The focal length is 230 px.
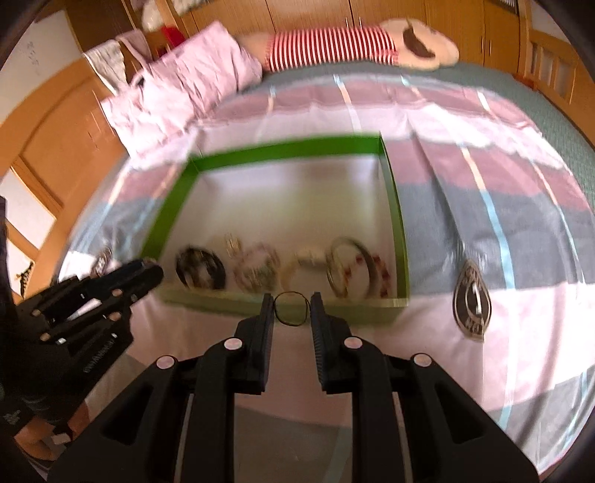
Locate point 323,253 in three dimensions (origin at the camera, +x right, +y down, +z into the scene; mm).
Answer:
(27, 10, 209)

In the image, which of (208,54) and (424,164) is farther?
(208,54)

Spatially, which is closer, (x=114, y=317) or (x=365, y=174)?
(x=114, y=317)

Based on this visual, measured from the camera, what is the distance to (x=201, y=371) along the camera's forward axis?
0.061m

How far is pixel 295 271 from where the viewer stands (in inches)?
9.68

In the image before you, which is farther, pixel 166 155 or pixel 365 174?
pixel 166 155

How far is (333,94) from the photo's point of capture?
49.2 cm

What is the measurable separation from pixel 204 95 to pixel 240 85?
138 mm

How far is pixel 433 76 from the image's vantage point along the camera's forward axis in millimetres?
512

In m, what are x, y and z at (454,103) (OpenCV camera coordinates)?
(0.406, -0.353, 0.389)

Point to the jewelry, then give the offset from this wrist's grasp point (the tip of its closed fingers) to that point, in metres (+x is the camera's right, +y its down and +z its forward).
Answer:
(260, 271), offset (-0.038, -0.004, 0.125)

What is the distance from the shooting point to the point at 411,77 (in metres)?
0.479

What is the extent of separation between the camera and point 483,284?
0.606 ft

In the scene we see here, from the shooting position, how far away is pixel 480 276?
0.186 m

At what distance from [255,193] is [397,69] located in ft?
2.379

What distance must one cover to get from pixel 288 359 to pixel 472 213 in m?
0.285

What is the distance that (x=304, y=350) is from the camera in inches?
7.91

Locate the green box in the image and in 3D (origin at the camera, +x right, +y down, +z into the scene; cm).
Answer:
(169, 208), at (-16.7, -4.6, 27.5)

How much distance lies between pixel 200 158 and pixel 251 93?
0.459 metres
